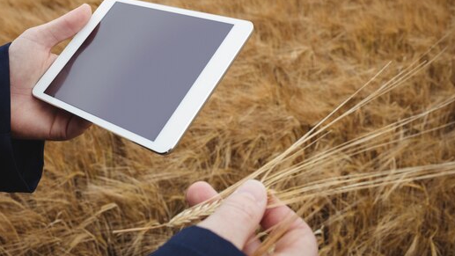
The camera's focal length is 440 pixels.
The photo places point [135, 128] at a depth of 36.0 cm.
Point [188, 19] sits 41.0 cm from the camera.
Measured from the camera, point [79, 58] is 42.8 cm away.
The vector from point [222, 62] to the tablet seen at [143, 69] has a length of 7.1 cm.
Looking through the camera, the tablet seen at [143, 69] is about 38.9 cm away.
The range from the camera to point [222, 62] is 36.8 cm.
